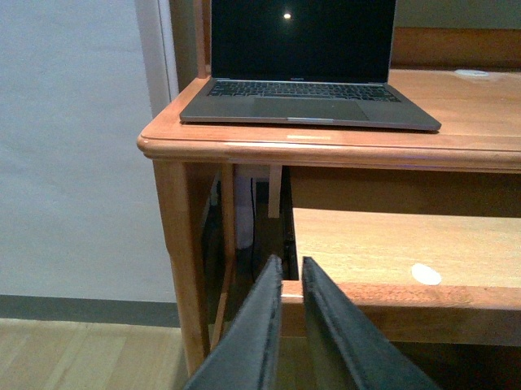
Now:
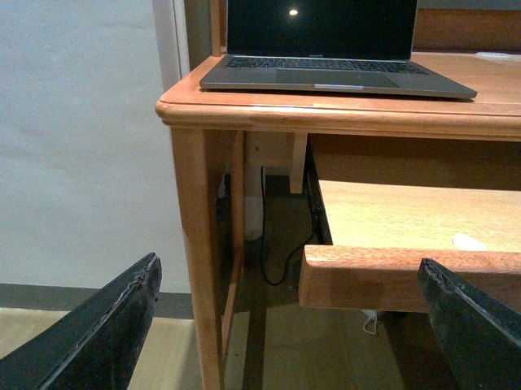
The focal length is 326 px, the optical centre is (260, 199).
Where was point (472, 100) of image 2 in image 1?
[437, 131]
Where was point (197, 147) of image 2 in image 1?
[177, 177]
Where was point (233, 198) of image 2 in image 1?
[223, 209]
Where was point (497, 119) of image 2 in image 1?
[457, 153]
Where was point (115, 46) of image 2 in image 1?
[103, 69]
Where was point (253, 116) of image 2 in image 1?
[228, 151]
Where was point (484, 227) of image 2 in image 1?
[443, 256]
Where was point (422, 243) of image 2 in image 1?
[382, 274]
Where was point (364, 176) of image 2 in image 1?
[337, 203]
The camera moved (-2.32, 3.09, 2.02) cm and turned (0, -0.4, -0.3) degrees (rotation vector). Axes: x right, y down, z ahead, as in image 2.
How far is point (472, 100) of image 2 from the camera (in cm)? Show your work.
Same point in image 1: (437, 131)
Lens distortion: small
With the camera's turn undone = (437, 131) rotated by (0, 0.4, 0.3) degrees = (440, 132)
Parallax in x = 440 - 472 = -32 px
Pixels from centre = 440 - 260 = 180 px
Depth = (focal length · move right - pixels from centre · move ahead) / parallax = (326 · (-2.32) - 180 · 2.02) / (-32) = (-756.32 - 363.6) / (-32) = -1119.92 / (-32) = 35.0 cm
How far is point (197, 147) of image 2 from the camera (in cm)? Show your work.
Same point in image 1: (177, 177)
Lens distortion: small
With the camera's turn undone = (177, 177) rotated by (0, 0.4, 0.3) degrees = (180, 177)
Parallax in y = 177 - 147 = 30 px
Pixels from centre = 177 - 199 = -22 px
Depth = (focal length · move down - pixels from centre · move ahead) / parallax = (326 · 3.09 - (-22) · 2.02) / 30 = (1007.34 - (-44.44)) / 30 = 1051.78 / 30 = 35.1 cm
